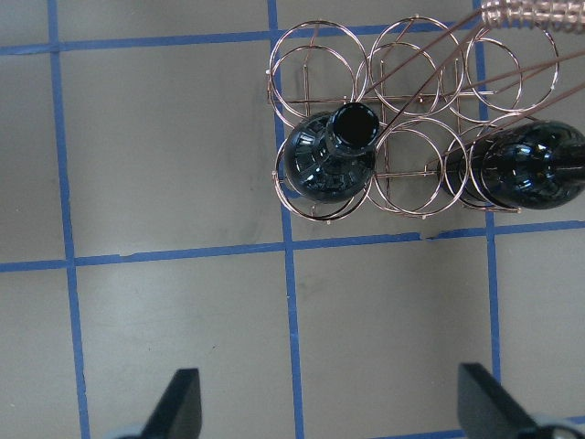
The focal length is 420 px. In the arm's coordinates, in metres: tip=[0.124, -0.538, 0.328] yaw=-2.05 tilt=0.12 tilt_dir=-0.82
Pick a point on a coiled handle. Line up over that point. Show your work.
Coiled handle: at (558, 20)
Spot straight below the gripper: (294, 277)
Error right in the image ≈ 0.095 m
Error up in the image ≈ 0.136 m
Image right, in the arm's axes = (cos(yaw), sin(yaw)) = (cos(-2.05), sin(-2.05)) = (-0.461, -0.887)
Image up, in the arm's axes = (-sin(yaw), cos(yaw)) = (0.887, -0.461)
Move = error right × image right + error up × image up = 0.095 × (-0.461, -0.887) + 0.136 × (0.887, -0.461) = (0.077, -0.147) m
New position = tip + move = (0.124, -0.538) + (0.077, -0.147) = (0.201, -0.685) m
Distance to move = √(0.077² + (-0.147)²) = 0.166 m
Lined up before the move (within 0.02 m)? 0.166 ≥ 0.02, so no
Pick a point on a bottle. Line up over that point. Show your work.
Bottle: at (327, 168)
Spot straight below the gripper: (294, 277)
Error right in the image ≈ 0.019 m
Error up in the image ≈ 0.099 m
Image right, in the arm's axes = (cos(yaw), sin(yaw)) = (cos(-2.05), sin(-2.05)) = (-0.461, -0.887)
Image up, in the arm's axes = (-sin(yaw), cos(yaw)) = (0.887, -0.461)
Move = error right × image right + error up × image up = 0.019 × (-0.461, -0.887) + 0.099 × (0.887, -0.461) = (0.079, -0.062) m
New position = tip + move = (0.124, -0.538) + (0.079, -0.062) = (0.203, -0.600) m
Distance to move = √(0.079² + (-0.062)²) = 0.100 m
Lined up before the move (within 0.02 m)? 0.100 ≥ 0.02, so no
